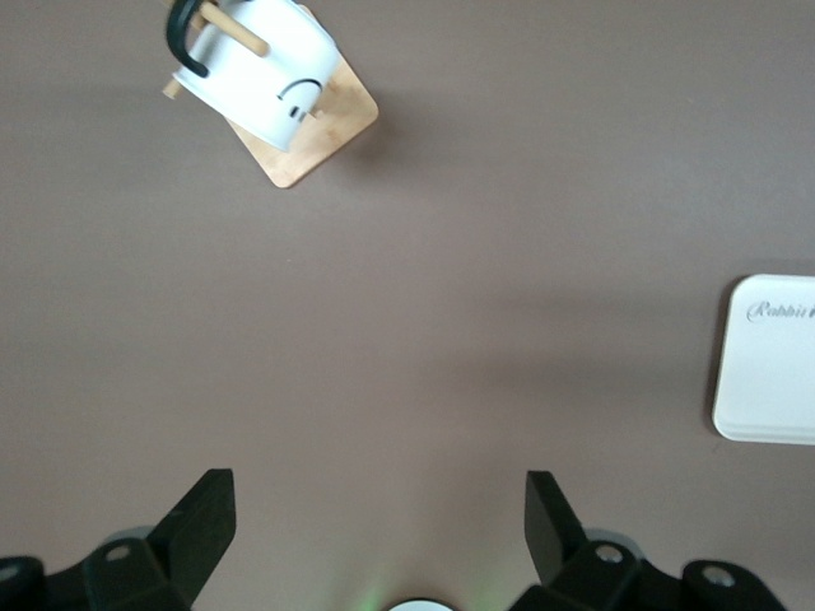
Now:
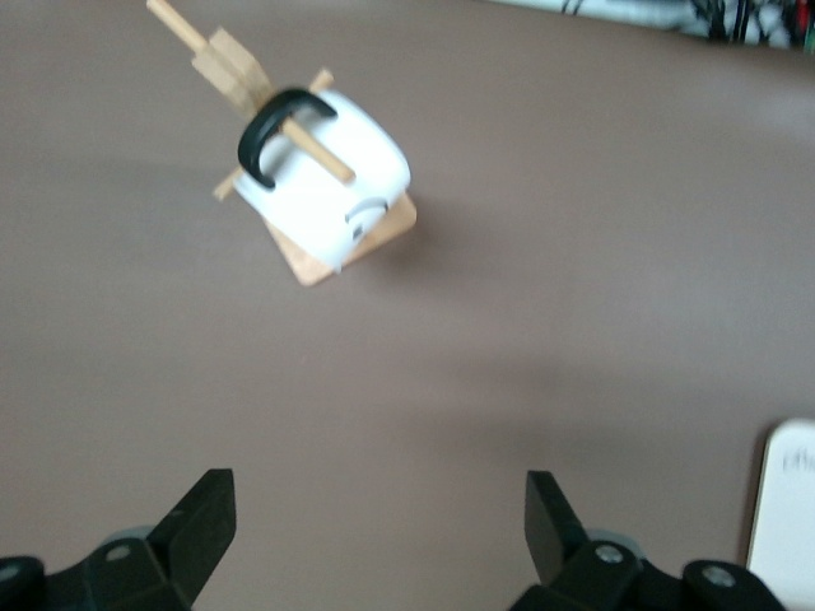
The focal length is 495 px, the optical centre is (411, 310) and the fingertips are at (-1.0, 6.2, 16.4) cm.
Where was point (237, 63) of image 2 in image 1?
out of view
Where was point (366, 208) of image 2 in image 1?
[296, 85]
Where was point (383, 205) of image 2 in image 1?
[314, 81]
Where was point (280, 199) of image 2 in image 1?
[218, 85]
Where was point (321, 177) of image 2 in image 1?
[247, 58]
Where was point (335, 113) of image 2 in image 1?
out of view
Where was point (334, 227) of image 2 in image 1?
[270, 105]
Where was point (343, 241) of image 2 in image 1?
[281, 120]
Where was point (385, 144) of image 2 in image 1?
[304, 21]
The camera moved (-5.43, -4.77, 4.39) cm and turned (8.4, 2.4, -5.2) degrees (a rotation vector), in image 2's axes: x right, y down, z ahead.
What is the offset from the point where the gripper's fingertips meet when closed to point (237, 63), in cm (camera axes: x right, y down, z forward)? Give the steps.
In image 1: out of view, so can't triangulate
Estimated depth ≈ 25.4 cm
Right of the camera ≈ -9.0 cm
Down from the camera ≈ -12.9 cm
From the fingertips = (right, down, depth) - fingertips = (-9.0, -12.9, 25.4) - (-1.0, 6.2, 16.4) = (-8.0, -19.1, 9.0) cm
Between the fingers? no
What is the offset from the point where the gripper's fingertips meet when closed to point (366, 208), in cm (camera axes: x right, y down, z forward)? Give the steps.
In image 1: (296, 85)
Lens distortion: small
Corrected for the turn = (296, 85) rotated by (-8.4, -2.4, 5.2) degrees = (298, 156)
Disparity in x = 298 - 366 = -68 px
Pixels from centre = 298 - 411 = -113 px
Depth = (focal length × move right - pixels from centre × move ahead) / disparity = (495 × (-5.43) - (-113) × 4.39) / (-68) = (-2687.85 - (-496.07)) / (-68) = -2191.78 / (-68) = 32.2 cm
Right of the camera = (x - centre x) × depth / focal length = (366 - 411) × 32.2 / 495 = -2.9 cm
Down from the camera = (y - centre y) × depth / focal length = (208 - 310) × 32.2 / 495 = -6.6 cm
From the fingertips = (right, down, depth) - fingertips = (-2.9, -6.6, 32.2) - (-1.0, 6.2, 16.4) = (-1.9, -12.8, 15.8) cm
Between the fingers? no
